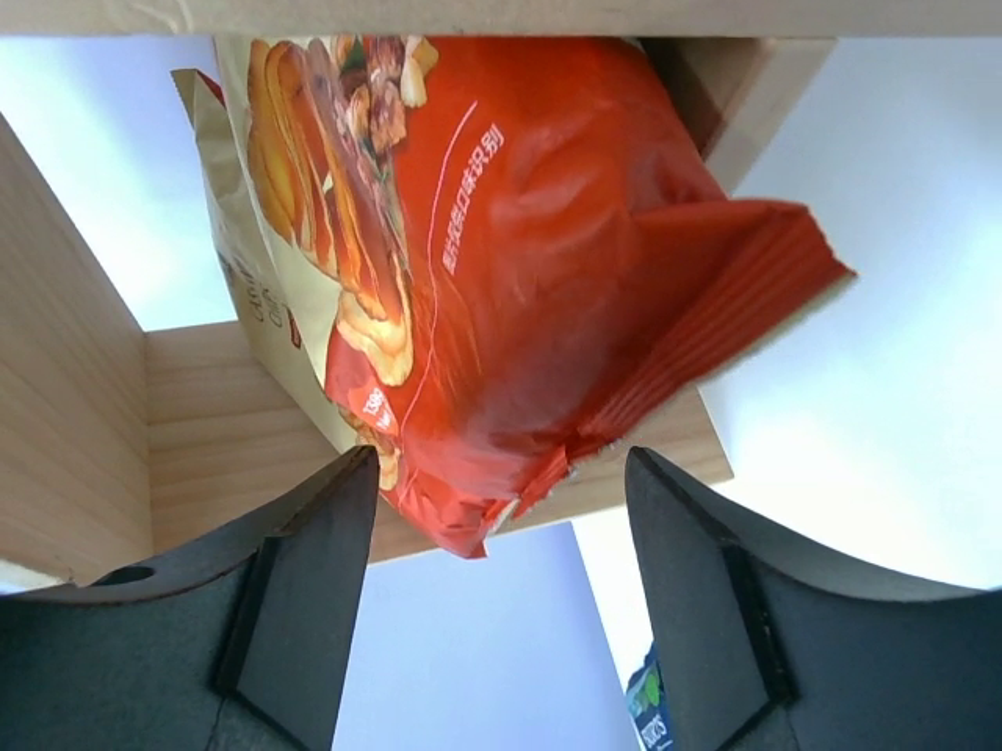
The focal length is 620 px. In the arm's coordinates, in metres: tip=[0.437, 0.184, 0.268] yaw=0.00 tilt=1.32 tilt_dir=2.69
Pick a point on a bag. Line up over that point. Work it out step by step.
Bag: at (512, 257)
Where the gripper would land: (528, 457)
Error right in the image ~ 0.025 m (as if seen from straight overhead; perspective puts the point's pixel left of the landing spot)
Error up in the image ~ 0.057 m
Image right, in the arm's axes = (cos(yaw), sin(yaw)) = (cos(0.00), sin(0.00)) = (1.000, 0.000)
Image up, in the arm's axes = (-sin(yaw), cos(yaw)) = (0.000, 1.000)
Move = error right * image right + error up * image up = 0.025 * (1.000, 0.000) + 0.057 * (0.000, 1.000) = (0.025, 0.057) m
Target = tip + move = (0.437, 0.184) + (0.025, 0.057) = (0.462, 0.241) m
Distance to move = sqrt(0.025**2 + 0.057**2) = 0.062 m
Lined up before the move (within 0.02 m)? 0.062 >= 0.02, so no
